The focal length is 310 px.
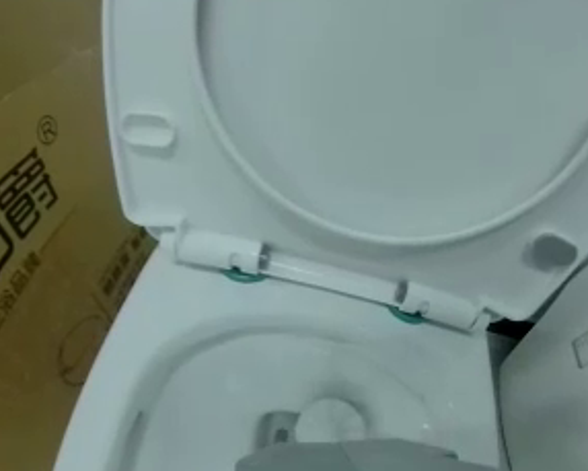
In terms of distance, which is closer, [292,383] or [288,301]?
[288,301]

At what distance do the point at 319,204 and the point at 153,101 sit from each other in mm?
129

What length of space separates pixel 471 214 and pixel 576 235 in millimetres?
84

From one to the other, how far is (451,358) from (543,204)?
6.51 inches

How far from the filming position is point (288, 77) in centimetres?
19.0

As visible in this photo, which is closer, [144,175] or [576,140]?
[576,140]

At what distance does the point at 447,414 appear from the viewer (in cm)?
22.1

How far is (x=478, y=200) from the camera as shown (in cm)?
19.6

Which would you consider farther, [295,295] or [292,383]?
[292,383]

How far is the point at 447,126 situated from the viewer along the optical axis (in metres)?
0.18

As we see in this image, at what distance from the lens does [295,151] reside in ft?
0.70

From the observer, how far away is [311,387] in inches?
13.21

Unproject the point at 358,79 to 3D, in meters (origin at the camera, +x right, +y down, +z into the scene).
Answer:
(0.035, -0.093, 0.183)

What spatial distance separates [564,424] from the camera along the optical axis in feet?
1.20

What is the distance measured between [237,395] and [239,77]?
0.996ft

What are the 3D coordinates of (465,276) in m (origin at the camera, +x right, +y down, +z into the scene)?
(0.139, 0.028, 0.230)

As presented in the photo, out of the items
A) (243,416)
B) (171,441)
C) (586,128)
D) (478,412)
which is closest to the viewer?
(586,128)

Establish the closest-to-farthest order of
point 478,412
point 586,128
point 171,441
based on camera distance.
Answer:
point 586,128, point 478,412, point 171,441

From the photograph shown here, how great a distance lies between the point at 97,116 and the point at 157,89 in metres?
0.30

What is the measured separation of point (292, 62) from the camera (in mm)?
185

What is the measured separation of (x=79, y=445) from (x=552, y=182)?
0.37 metres

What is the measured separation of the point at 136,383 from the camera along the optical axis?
216mm

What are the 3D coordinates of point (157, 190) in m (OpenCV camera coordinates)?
(-0.103, -0.037, 0.242)
